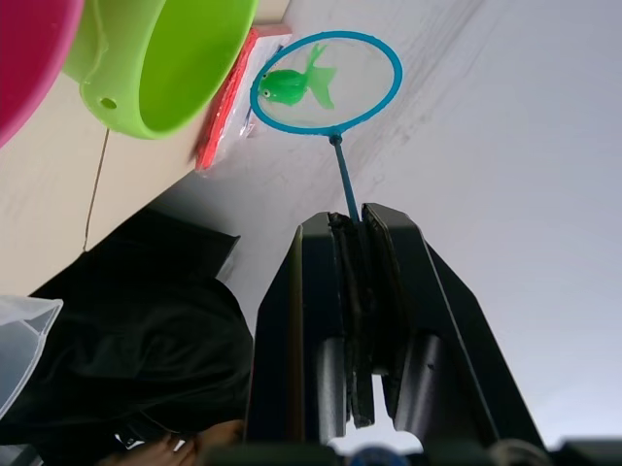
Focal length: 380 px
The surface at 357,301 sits 0.07 m from the camera.
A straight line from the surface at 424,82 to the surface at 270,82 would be 0.56 m long.
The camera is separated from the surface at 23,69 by 0.12 m.
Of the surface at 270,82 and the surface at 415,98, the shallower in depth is the surface at 270,82.
